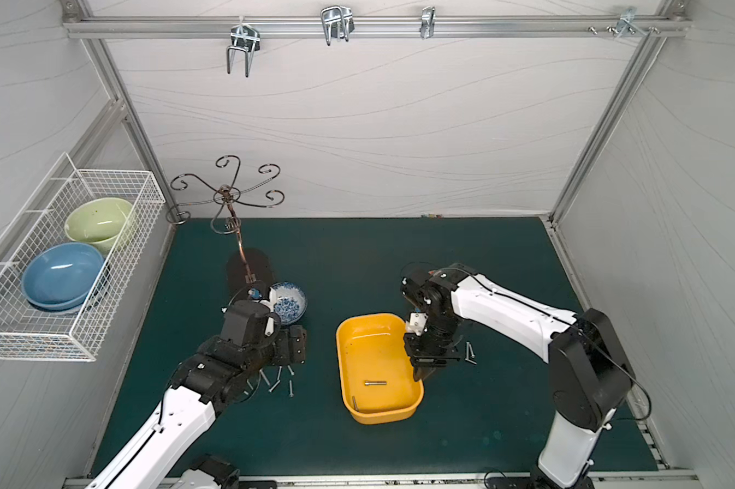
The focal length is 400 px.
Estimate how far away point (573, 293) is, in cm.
107.3
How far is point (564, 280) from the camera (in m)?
1.10
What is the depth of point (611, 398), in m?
0.49
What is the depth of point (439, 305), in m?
0.67
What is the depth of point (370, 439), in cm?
83.4
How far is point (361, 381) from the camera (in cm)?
89.5
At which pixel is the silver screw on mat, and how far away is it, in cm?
(278, 378), 90.9 cm
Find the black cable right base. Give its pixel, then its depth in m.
(490, 471), 0.763 m
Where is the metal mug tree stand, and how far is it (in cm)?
(228, 218), 92.8 cm
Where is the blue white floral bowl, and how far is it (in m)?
(290, 301), 1.028 m
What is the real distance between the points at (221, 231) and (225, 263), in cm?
37.7
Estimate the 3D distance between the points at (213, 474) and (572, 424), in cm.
54.3
